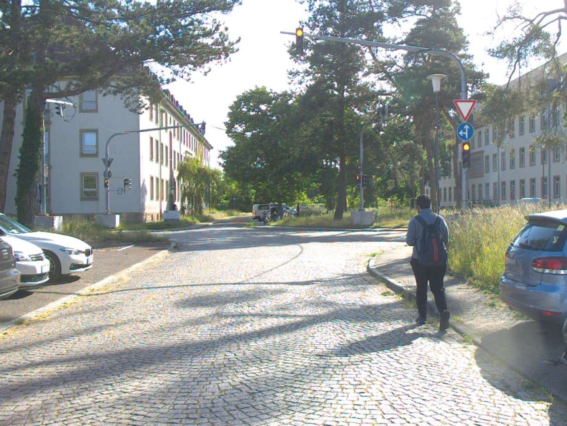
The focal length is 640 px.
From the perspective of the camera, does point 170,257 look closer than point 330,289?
No

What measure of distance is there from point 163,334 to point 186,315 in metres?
1.44

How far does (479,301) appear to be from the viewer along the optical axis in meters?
9.76

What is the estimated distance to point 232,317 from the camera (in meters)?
9.20

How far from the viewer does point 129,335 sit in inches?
321

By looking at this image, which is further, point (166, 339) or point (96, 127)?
point (96, 127)

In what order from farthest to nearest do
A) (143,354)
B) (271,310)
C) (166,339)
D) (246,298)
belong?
(246,298) > (271,310) > (166,339) > (143,354)

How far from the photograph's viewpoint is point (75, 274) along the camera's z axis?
14.1 metres

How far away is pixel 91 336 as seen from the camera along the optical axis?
818 centimetres

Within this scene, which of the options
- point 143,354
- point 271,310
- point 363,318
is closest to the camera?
point 143,354

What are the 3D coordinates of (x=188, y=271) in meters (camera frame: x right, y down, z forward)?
(-2.38, 1.39, 16.31)

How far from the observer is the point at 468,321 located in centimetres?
885

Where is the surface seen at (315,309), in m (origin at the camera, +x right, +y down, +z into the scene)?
(0.50, 1.41, 9.86)

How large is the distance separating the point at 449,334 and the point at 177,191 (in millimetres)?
70324

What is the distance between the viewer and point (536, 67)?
2700 cm

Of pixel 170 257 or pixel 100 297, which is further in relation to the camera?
pixel 170 257

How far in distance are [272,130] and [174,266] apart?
43.7m

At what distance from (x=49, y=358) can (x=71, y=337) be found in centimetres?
109

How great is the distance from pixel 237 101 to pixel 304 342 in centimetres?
5809

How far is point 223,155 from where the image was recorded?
6358cm

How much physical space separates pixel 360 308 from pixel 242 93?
57.1 metres

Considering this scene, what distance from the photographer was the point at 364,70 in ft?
148

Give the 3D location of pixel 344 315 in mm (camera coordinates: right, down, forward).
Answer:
(884, 1421, 9308)
